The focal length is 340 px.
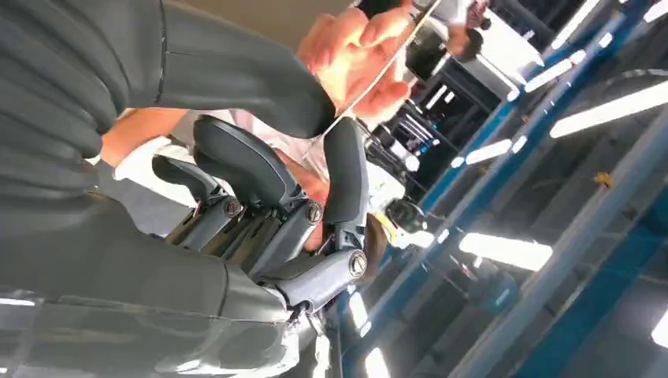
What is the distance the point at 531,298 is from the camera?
2216mm

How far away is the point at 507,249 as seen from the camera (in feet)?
8.963

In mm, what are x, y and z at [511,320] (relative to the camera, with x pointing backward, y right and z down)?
(-2215, 1159, 847)

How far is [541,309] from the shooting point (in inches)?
88.59

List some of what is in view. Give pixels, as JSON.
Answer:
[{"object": "card", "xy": [387, 64]}]

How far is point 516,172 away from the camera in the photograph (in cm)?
407.5

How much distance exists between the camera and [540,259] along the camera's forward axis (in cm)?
236.6

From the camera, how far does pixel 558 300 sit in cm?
224.3

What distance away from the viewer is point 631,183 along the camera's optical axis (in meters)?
2.167

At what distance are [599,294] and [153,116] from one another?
238.7cm

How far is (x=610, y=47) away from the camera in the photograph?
4018 mm

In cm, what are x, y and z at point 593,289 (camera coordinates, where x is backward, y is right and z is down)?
(-193.9, 148.9, 56.3)
